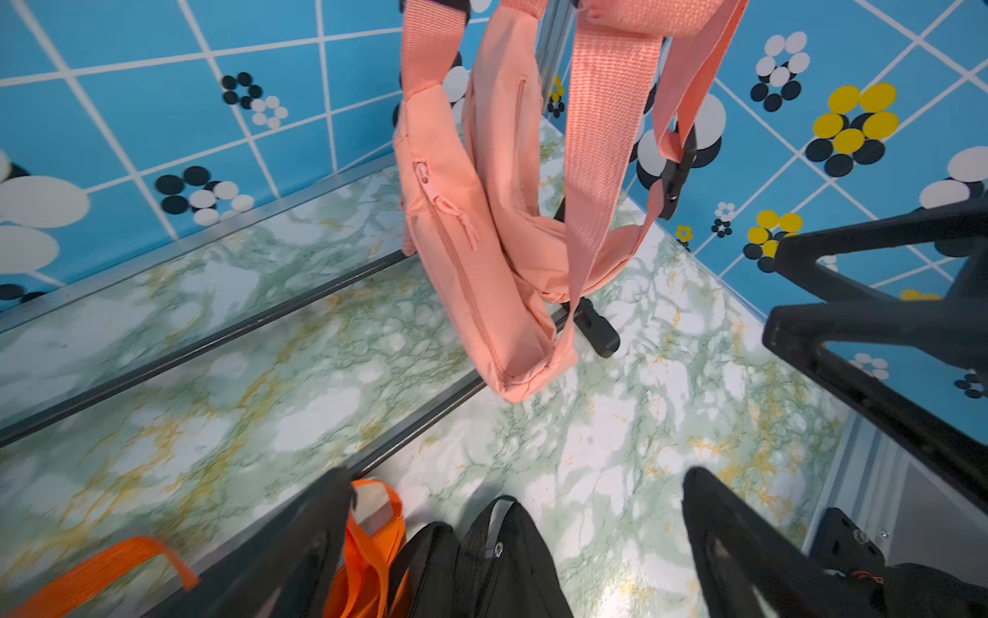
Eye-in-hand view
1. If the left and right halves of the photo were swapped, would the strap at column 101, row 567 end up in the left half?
No.
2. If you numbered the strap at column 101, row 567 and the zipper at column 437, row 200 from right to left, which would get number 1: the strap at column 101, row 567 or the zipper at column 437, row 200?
The zipper.
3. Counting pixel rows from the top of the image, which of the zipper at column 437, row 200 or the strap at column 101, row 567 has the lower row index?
The zipper.
